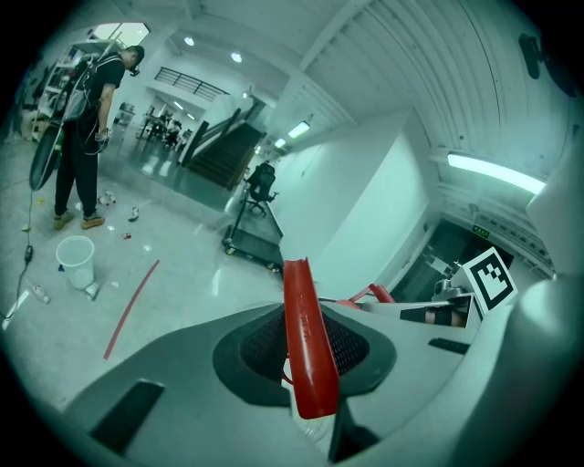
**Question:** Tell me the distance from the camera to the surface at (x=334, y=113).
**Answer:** Its depth is about 207 centimetres.

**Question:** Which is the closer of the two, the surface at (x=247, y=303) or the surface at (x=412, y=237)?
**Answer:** It looks like the surface at (x=247, y=303) is nearer.

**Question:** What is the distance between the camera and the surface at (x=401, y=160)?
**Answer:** Depth: 131 centimetres.

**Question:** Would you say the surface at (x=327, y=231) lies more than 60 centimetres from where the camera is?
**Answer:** yep

